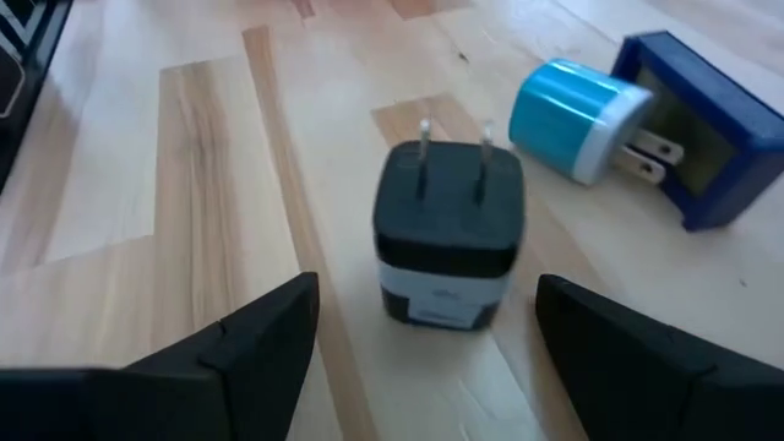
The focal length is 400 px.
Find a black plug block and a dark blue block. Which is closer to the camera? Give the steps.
Black plug block: pixel (450, 233), depth ≈ 7.6 cm
Dark blue block: pixel (692, 123), depth ≈ 11.4 cm
Depths: 7.6 < 11.4
Closer to the camera: black plug block
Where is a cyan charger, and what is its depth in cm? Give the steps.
Pixel: (570, 104)
Edge pixels: (516, 99), (677, 160)
Apparent size = sqrt((677 - 516)^2 + (160 - 99)^2) = 172 px
Actual size ≈ 5.2 cm
Depth = focal length * actual size / apparent size = 400 * 5.2 / 172 = 12.1 cm
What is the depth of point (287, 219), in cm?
13.0
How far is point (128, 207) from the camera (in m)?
0.14
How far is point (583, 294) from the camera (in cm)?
9.1
